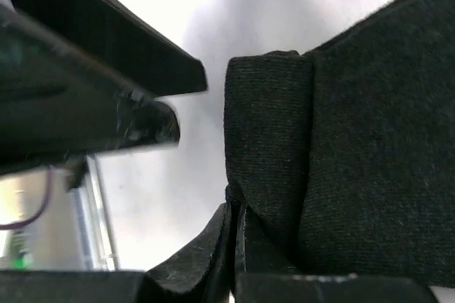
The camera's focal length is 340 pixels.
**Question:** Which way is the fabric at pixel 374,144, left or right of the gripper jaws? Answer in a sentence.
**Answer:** The fabric at pixel 374,144 lies to the gripper's right.

